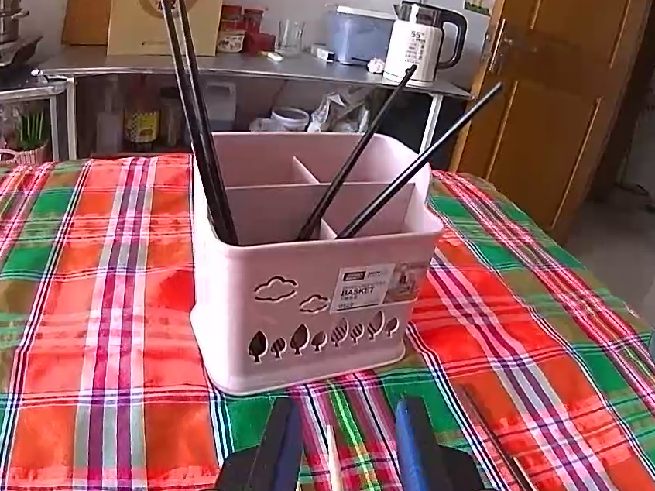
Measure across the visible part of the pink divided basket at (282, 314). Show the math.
Physical span: about 17.0 cm
Edges: (315, 378), (317, 134)
Apparent span = sqrt((317 - 315)^2 + (378 - 134)^2) = 244 px
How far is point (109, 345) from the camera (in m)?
0.299
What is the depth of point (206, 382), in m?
0.296
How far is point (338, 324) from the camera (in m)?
0.311
